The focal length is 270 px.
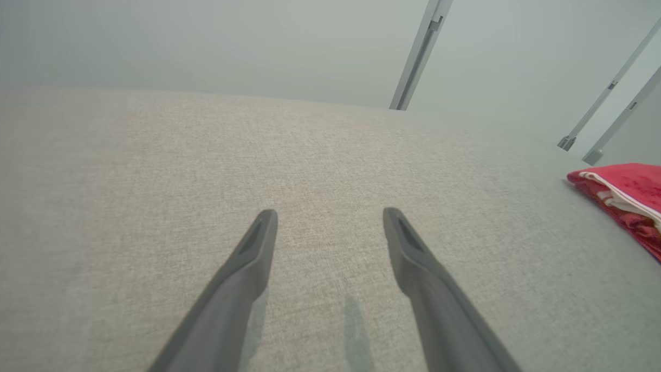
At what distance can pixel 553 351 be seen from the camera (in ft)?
0.483

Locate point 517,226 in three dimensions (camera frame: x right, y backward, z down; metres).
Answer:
(0.159, -0.225, 0.035)

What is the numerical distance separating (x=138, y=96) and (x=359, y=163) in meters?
0.230

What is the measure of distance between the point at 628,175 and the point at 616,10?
0.874 meters

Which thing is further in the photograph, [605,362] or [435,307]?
[605,362]

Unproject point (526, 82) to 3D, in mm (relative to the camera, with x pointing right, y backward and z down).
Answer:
(644, -844, -339)

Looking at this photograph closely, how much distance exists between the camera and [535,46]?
2.499ft

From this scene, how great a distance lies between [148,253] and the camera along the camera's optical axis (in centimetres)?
13.3

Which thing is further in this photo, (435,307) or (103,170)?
(103,170)

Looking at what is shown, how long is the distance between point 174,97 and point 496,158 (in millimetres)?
385

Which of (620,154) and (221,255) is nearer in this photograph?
(221,255)

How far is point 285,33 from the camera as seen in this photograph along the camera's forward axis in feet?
1.717

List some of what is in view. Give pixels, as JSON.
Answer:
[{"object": "garment", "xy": [638, 201]}]

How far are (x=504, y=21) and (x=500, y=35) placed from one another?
3.4 cm

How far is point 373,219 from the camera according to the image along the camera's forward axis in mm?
185

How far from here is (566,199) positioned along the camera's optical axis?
0.301 m

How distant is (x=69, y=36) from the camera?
15.62 inches

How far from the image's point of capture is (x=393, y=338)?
130 millimetres
